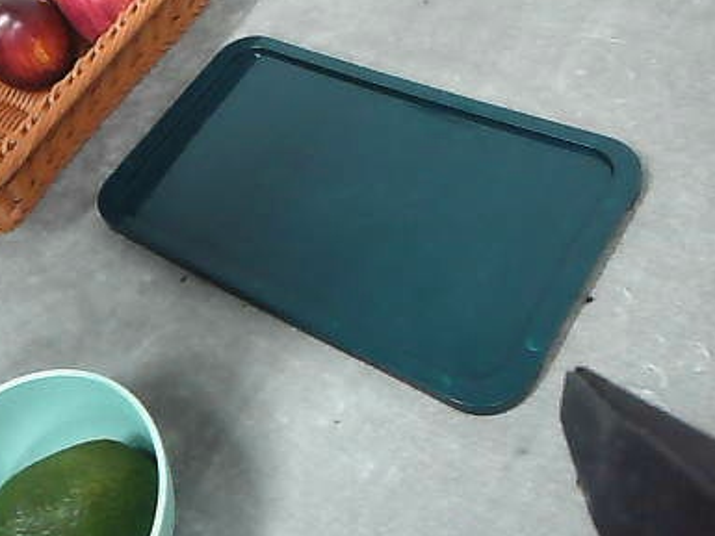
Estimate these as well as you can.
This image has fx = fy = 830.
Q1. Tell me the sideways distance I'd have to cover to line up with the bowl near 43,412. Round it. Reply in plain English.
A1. Estimate: 0.10 metres to the left.

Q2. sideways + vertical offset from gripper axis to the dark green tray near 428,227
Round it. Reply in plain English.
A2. It's 0.09 metres to the right and 0.10 metres down.

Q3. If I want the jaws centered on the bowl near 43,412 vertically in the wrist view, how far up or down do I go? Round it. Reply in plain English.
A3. Nudge it 0.16 metres down.

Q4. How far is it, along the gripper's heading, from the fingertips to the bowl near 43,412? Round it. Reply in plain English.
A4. Close to 0.21 metres.

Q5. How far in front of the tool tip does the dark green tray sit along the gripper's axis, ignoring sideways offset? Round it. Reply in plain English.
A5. 0.29 metres in the pointing direction.

